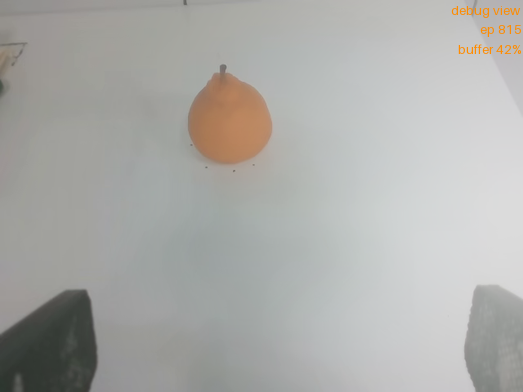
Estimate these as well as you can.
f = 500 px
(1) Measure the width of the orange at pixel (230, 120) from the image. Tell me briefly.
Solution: Around 0.082m across.
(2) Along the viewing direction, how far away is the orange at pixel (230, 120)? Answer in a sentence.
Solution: It's about 0.461m away.
